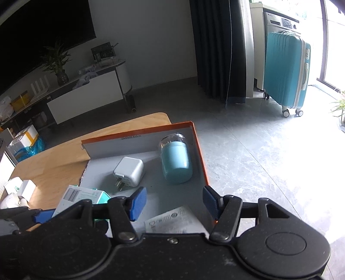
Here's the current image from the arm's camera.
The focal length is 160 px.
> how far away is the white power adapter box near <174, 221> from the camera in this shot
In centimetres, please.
Somewhere near 16.8 centimetres.
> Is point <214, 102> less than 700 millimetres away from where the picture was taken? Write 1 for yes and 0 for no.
0
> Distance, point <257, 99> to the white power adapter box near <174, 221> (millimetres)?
Approximately 1369 millimetres.
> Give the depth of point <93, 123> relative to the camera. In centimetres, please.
The camera is 127.7 centimetres from point <93, 123>.
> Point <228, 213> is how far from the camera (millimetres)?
Somewhere near 75 millimetres.
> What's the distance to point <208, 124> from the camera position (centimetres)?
Its depth is about 101.2 centimetres.
